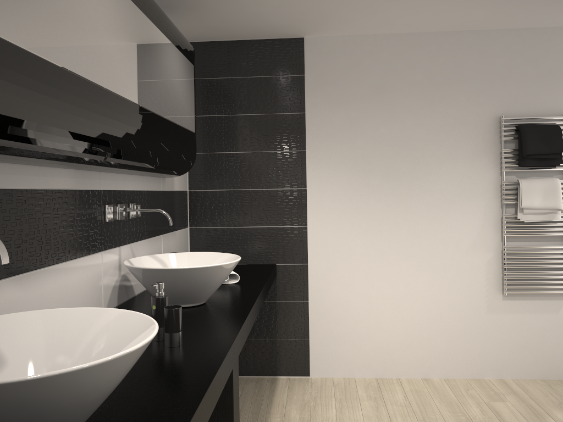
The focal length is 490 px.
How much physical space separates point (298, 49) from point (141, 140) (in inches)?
75.5

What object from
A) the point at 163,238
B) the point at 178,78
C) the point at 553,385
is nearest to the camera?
the point at 178,78

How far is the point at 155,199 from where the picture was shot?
2.93m

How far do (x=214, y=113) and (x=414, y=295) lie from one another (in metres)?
2.00

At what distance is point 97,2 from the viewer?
159 cm

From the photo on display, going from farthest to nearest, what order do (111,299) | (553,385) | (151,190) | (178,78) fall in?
(553,385), (151,190), (178,78), (111,299)

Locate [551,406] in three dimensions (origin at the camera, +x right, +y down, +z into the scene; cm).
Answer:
(170, 133, 307)

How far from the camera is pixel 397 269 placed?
357 cm

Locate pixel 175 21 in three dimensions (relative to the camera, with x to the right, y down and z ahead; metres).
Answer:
(-0.71, -1.15, 3.24)

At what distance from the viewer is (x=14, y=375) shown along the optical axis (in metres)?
1.22

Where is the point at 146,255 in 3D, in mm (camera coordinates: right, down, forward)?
(-763, 341, 2755)

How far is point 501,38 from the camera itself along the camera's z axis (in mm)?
3512

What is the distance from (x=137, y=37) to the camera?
195cm

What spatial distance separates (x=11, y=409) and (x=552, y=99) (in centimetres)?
372

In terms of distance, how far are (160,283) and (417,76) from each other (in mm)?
2572

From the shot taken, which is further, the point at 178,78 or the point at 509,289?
the point at 509,289

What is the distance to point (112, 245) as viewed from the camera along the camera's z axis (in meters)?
2.30

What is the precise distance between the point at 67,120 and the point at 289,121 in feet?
7.56

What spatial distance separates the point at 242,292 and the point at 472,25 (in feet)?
8.05

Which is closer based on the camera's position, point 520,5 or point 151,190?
point 151,190

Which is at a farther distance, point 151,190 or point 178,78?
point 151,190

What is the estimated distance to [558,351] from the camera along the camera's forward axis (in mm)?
3495

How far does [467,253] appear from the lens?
11.6 ft
